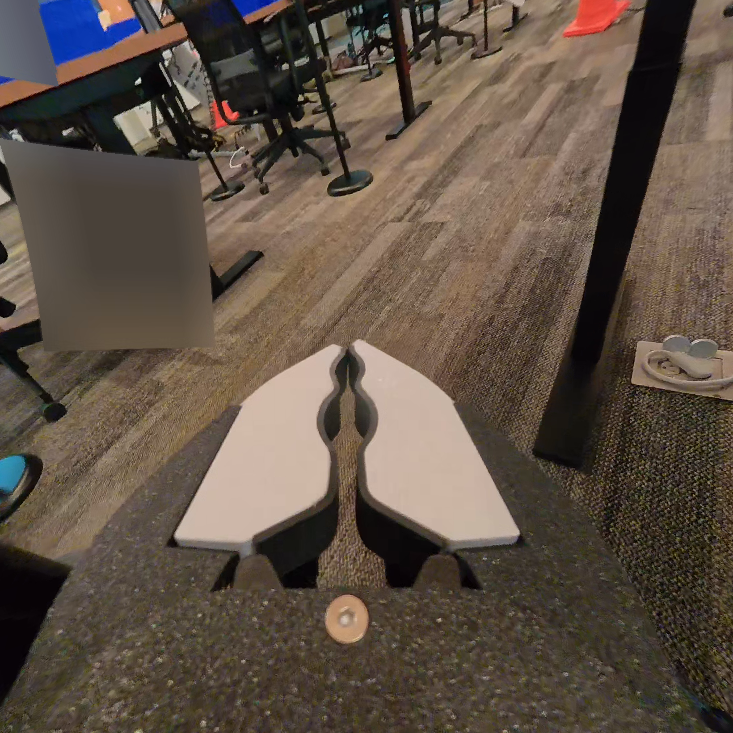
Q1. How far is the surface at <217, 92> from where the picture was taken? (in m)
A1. 2.052 m from the camera.

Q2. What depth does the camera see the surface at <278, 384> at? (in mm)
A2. 103 mm.

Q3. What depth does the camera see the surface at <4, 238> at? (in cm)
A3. Its depth is about 337.9 cm.

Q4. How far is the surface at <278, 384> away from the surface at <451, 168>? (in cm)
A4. About 188.3 cm, straight-line.

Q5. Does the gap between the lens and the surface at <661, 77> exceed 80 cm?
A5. nope

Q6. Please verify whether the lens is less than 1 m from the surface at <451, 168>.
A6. nope

